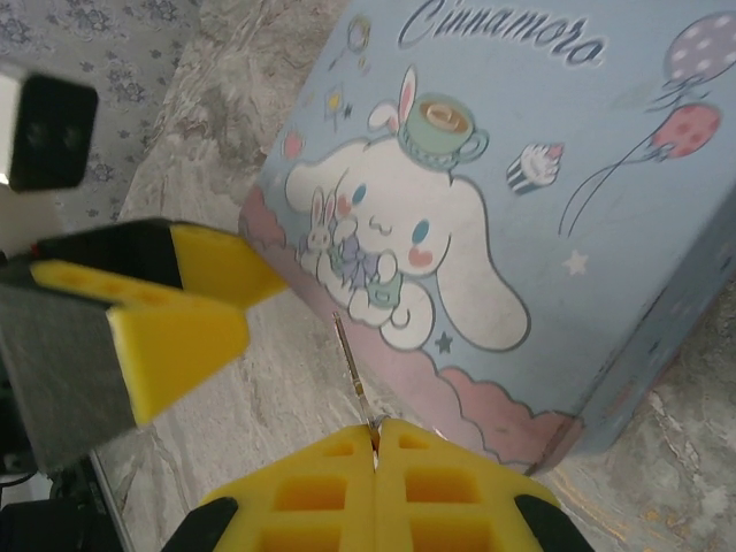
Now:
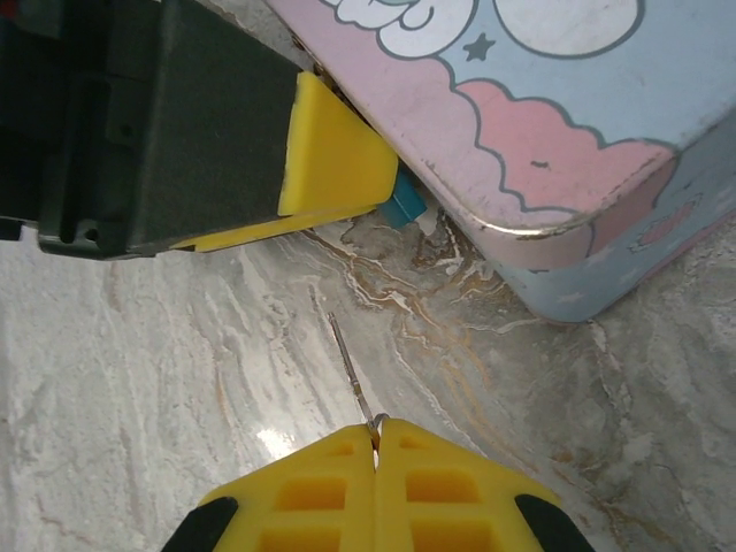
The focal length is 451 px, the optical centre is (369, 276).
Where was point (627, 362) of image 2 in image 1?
[686, 422]
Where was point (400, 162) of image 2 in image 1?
hidden
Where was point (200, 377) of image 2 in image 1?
hidden
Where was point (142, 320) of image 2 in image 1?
[285, 432]
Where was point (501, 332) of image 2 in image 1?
hidden
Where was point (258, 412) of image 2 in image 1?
hidden
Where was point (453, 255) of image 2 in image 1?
hidden
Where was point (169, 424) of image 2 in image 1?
hidden
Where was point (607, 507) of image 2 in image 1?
out of view
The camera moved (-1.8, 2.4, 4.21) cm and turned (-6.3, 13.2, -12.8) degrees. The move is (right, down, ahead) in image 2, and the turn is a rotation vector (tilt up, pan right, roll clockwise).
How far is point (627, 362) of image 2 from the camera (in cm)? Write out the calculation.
Same point in image 1: (686, 422)
Lens distortion: small
Without the rotation = (686, 422) rotated by (6.3, -13.2, 12.8) degrees = (516, 402)
Parallax in x = 516 - 627 = -111 px
Pixels from centre = 516 - 369 = 147 px
Depth = (focal length × move right - pixels from centre × move ahead) / parallax = (451 × (-1.8) - 147 × 4.21) / (-111) = (-811.8 - 618.87) / (-111) = -1430.67 / (-111) = 12.9 cm
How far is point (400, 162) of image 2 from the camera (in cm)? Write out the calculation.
Same point in image 1: hidden, so can't triangulate
Depth by eye ≈ 13.1 cm
